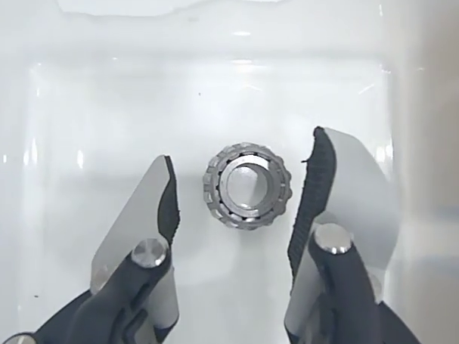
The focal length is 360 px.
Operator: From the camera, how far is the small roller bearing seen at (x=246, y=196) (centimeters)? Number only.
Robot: 15.8
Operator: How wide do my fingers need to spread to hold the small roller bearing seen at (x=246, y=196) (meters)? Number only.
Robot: 0.037
